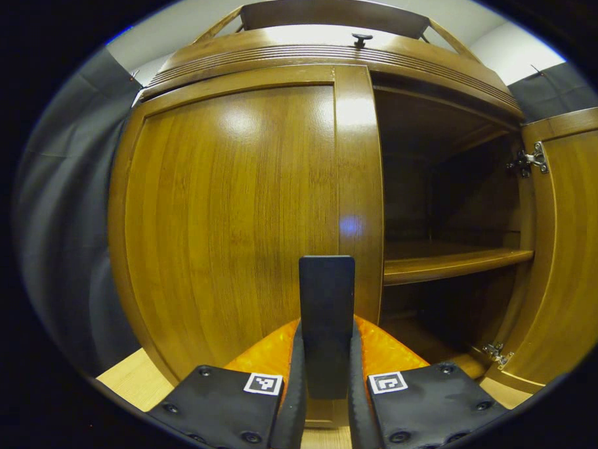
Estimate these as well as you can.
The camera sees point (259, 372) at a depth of 75mm.
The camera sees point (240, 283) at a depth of 161mm.
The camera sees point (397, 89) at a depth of 169mm.
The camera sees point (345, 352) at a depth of 97mm.
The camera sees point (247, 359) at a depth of 87mm.
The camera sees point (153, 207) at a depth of 166mm.
